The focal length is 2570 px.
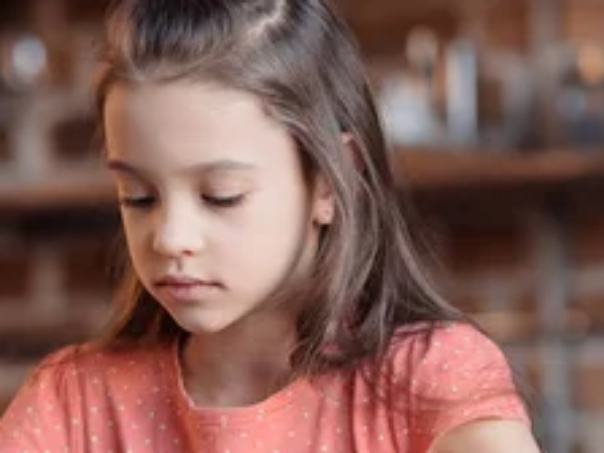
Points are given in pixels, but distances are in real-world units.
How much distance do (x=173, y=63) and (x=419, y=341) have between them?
9.2 inches

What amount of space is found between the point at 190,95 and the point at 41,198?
56.8 inches

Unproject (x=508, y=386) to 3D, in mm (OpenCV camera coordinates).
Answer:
(124, 96, 1539)

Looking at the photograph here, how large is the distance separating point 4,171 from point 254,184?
1800 millimetres

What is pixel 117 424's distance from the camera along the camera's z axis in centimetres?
169

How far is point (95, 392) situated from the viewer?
171cm

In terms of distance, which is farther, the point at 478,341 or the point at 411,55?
the point at 411,55

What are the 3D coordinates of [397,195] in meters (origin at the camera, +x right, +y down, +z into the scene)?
(0.06, -0.02, 1.72)

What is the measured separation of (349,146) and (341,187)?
0.15 feet

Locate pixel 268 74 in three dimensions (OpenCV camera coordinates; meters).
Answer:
(-0.02, -0.09, 1.58)

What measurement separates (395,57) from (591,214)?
0.99 ft

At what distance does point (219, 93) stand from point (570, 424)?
4.81 feet

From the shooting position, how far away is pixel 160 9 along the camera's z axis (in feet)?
5.19

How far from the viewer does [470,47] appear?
2944mm

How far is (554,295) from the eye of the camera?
2.97m

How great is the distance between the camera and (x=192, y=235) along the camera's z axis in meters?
1.47

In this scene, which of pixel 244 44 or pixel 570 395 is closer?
pixel 244 44

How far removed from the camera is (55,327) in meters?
3.23

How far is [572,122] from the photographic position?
2819 millimetres

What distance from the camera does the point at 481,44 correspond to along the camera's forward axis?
3.01 meters

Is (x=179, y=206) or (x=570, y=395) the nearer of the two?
(x=179, y=206)
